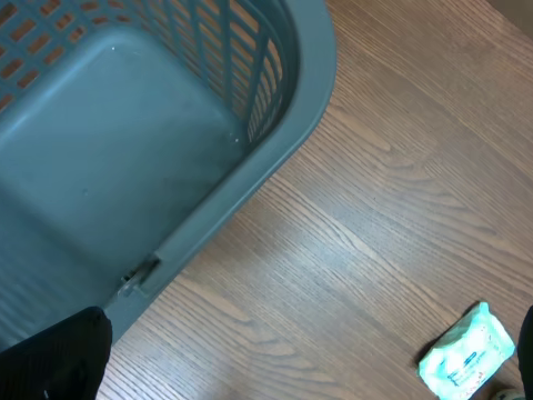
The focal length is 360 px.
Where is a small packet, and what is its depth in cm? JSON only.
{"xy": [464, 359], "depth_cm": 44.5}
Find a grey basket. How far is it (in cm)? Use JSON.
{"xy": [134, 105], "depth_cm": 43.5}
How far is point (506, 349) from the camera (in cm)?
46.2
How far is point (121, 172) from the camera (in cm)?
42.9
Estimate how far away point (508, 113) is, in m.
0.500
